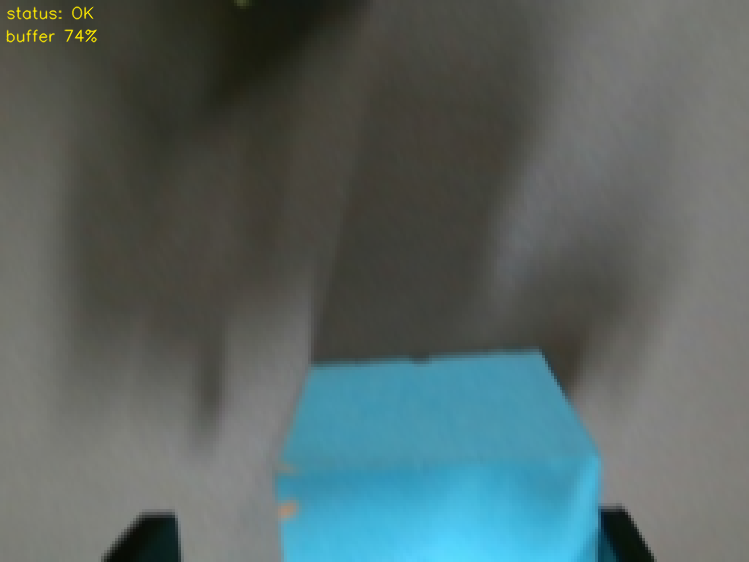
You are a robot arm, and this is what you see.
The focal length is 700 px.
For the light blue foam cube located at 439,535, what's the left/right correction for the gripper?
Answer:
0.012 m right
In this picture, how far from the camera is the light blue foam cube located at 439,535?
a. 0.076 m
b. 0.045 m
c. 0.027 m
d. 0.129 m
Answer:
d
